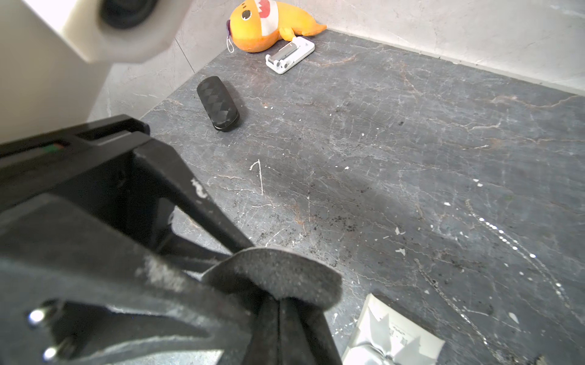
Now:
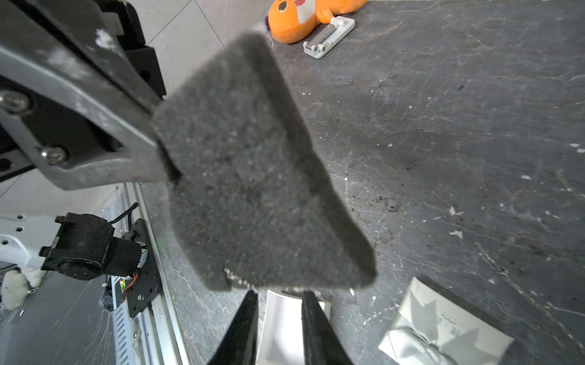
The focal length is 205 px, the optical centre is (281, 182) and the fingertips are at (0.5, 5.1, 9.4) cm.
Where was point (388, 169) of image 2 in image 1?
[345, 190]
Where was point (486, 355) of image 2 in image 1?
[427, 359]
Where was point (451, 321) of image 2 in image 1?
[401, 332]
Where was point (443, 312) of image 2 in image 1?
[394, 324]
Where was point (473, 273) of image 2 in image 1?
[414, 286]
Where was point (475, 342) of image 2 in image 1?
[419, 349]
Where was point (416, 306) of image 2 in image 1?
[373, 321]
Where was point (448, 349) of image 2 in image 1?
[399, 358]
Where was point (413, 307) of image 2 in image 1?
[371, 322]
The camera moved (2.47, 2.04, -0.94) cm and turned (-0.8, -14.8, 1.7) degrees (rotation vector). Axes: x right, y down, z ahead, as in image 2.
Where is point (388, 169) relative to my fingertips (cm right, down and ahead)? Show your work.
In image 1: (345, 190)
Lens distortion: small
With the camera's turn undone = (345, 190) rotated by (0.8, 14.8, -1.7) degrees = (410, 185)
Shift in x = 410 − 388 = 22 px
Pixels from centre = 410 − 281 = 129 px
Depth = (focal length × move right − pixels from centre × move ahead) / shift = (205 × 2.47 − 129 × (-0.94)) / 22 = (506.35 − (-121.26)) / 22 = 627.61 / 22 = 28.5 cm
Right of the camera = (x − centre x) × depth / focal length = (388 − 281) × 28.5 / 205 = 14.9 cm
Down from the camera = (y − centre y) × depth / focal length = (169 − 182) × 28.5 / 205 = -1.8 cm
Offset = (right, down, depth) − fingertips = (14.9, -1.8, 28.5) − (0.5, 5.1, 9.4) = (14.4, -6.9, 19.1) cm
Between the fingers? no
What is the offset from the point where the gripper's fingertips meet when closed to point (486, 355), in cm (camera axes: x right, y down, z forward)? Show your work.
In image 1: (427, 359)
Lens distortion: small
With the camera's turn undone = (427, 359) rotated by (0.8, 14.8, -1.7) degrees = (532, 395)
Shift in x = 532 − 486 = 46 px
Pixels from centre = 532 − 281 = 251 px
Depth = (focal length × move right − pixels from centre × move ahead) / shift = (205 × 2.47 − 251 × (-0.94)) / 46 = (506.35 − (-235.94)) / 46 = 742.29 / 46 = 16.1 cm
Right of the camera ≈ 16.1 cm
Down from the camera ≈ 12.6 cm
Offset = (right, down, depth) − fingertips = (16.1, 12.6, 16.1) − (0.5, 5.1, 9.4) = (15.6, 7.5, 6.7) cm
Between the fingers? no
